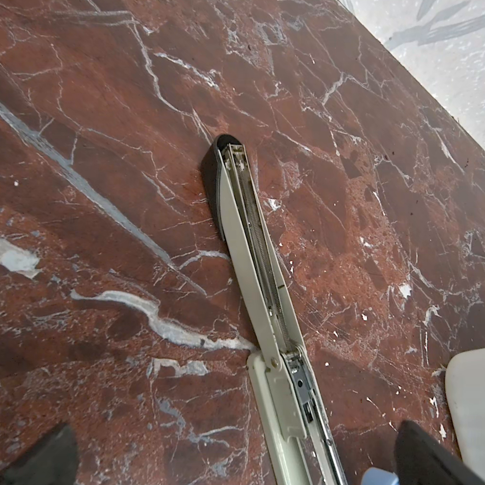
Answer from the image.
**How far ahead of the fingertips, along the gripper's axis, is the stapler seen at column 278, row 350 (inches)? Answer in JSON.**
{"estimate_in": 3.4}

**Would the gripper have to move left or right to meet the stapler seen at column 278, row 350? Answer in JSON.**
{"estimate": "right"}

